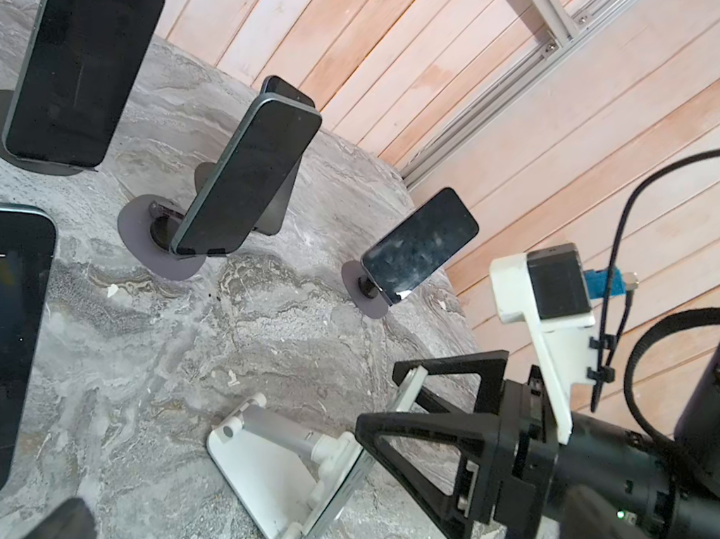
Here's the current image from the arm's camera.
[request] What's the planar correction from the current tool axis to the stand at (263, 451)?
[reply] left by 47mm; down by 215mm
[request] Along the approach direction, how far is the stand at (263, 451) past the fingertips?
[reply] 209mm
